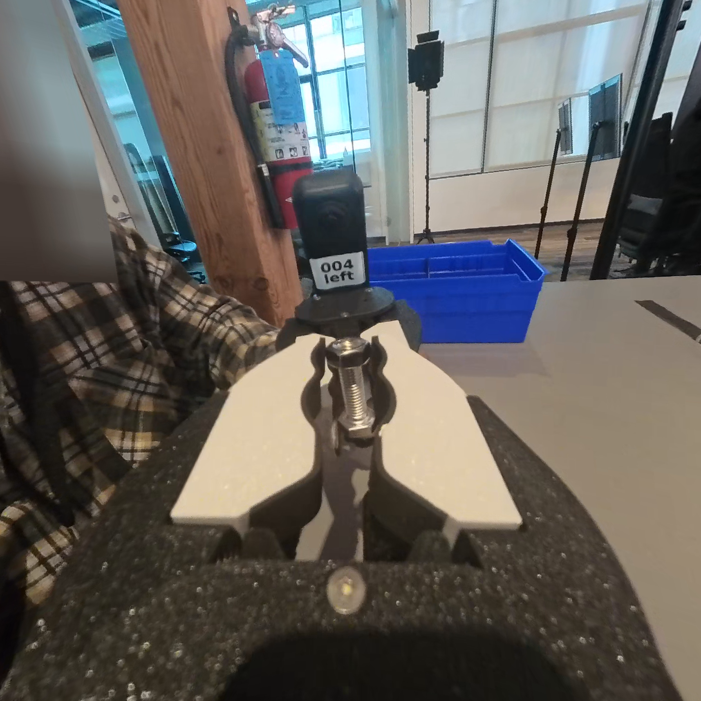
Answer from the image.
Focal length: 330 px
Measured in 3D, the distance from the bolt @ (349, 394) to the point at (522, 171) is 521 centimetres.
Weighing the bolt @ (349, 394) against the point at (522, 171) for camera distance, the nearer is the bolt @ (349, 394).
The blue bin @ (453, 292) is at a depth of 44 centimetres.
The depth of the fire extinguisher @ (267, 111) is 66 centimetres.
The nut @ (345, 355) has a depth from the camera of 13 centimetres.
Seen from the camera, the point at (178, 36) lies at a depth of 60 centimetres.
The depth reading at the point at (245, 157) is 70 centimetres.
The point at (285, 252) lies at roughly 86 centimetres from the camera.
